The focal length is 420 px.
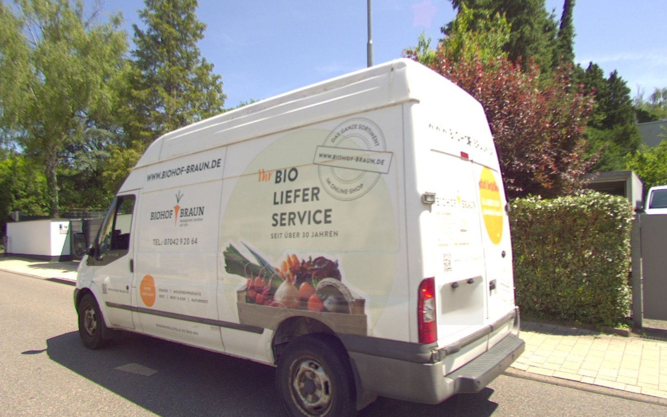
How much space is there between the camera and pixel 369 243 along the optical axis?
2.66 meters

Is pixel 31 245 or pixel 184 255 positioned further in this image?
pixel 31 245

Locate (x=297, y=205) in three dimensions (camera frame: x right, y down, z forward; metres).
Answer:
(-0.27, -0.02, 3.08)

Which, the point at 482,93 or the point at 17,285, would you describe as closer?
the point at 482,93

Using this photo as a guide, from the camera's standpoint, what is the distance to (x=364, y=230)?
2.72 meters

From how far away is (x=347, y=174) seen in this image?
287cm

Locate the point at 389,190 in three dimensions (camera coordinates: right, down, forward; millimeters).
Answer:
(352, -109, 2670)

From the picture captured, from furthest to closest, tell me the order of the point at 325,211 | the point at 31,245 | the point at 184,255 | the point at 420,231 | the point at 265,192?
1. the point at 31,245
2. the point at 184,255
3. the point at 265,192
4. the point at 325,211
5. the point at 420,231

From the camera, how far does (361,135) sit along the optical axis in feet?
9.31

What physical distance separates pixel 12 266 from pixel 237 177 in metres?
18.6

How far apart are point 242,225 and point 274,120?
2.85 feet

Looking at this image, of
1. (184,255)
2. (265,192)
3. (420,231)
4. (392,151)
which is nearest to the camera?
(420,231)

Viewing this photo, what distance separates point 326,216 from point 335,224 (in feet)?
0.33

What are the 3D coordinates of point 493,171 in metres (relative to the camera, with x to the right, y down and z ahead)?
(0.86, -0.19, 2.29)

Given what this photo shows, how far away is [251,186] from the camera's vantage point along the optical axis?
3446 millimetres

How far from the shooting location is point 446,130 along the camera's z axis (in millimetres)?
2471

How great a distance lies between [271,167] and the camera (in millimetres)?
3336

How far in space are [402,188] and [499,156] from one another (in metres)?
0.59

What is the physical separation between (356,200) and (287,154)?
2.49ft

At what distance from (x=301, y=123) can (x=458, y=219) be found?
4.69 feet

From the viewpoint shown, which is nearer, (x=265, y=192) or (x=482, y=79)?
(x=482, y=79)

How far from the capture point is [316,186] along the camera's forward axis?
9.88 ft

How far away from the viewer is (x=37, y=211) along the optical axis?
89.3ft
